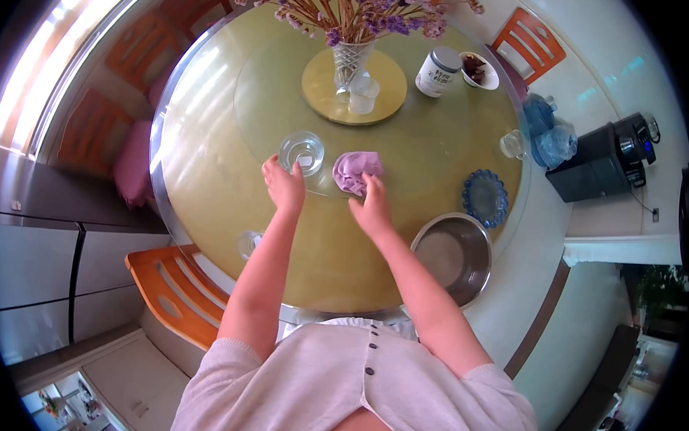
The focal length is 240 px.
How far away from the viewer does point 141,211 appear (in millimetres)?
1001

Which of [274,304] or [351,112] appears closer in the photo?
[274,304]

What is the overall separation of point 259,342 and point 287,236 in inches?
7.58

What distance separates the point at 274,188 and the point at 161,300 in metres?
0.488

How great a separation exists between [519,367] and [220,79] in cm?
348.7

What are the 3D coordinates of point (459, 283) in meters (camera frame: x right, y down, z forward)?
(0.301, 0.174, 0.545)

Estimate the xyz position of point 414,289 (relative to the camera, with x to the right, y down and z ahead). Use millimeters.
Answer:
(122, 127, 380)

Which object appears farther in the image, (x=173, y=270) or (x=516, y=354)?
(x=516, y=354)

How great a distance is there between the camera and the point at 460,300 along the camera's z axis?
21.49 inches

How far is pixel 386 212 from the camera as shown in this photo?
1.578ft

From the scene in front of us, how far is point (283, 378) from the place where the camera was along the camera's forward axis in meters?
0.212

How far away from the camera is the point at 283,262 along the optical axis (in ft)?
1.280

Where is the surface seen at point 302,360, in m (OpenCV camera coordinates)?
(-0.051, 0.178, 0.247)

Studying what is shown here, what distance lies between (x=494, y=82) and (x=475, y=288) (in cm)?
71.8

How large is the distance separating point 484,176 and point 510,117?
36.6cm

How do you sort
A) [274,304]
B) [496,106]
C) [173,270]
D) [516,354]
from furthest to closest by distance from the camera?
[516,354], [496,106], [173,270], [274,304]

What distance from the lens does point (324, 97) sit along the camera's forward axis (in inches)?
24.63

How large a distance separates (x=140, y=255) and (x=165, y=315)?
278 millimetres

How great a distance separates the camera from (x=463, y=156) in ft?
2.214

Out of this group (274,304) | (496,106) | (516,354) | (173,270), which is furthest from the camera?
(516,354)

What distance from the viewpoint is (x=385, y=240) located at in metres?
0.432

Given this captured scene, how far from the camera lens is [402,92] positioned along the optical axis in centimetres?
65.1
